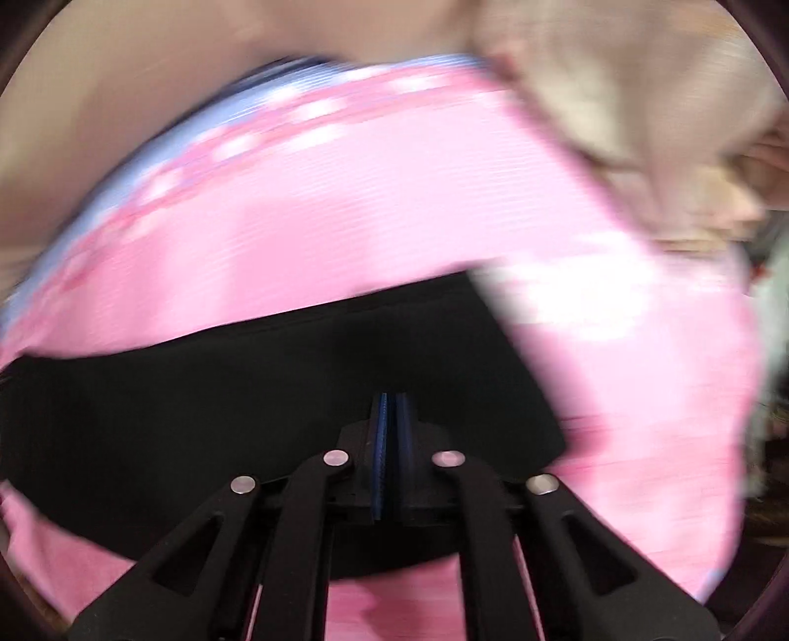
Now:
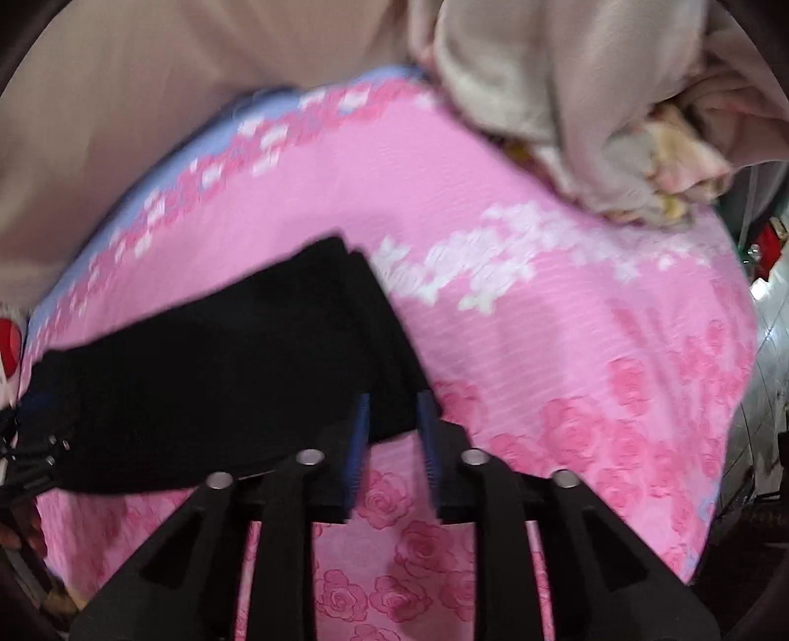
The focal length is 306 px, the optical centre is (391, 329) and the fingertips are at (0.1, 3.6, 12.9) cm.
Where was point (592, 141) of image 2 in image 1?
[680, 176]
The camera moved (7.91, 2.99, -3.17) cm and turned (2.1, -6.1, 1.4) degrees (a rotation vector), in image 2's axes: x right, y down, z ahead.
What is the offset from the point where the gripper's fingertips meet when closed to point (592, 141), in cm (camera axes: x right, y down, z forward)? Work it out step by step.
Match in image 1: (680, 176)
Lens distortion: too large to triangulate
Depth ≈ 16.2 cm
Right of the camera ≈ 15.3 cm
Down from the camera ≈ -14.3 cm
Offset = (right, down, depth) − fingertips = (15.3, -14.3, 16.2) − (0.1, 3.6, 12.9) = (15.2, -17.9, 3.3) cm
Between the fingers? no
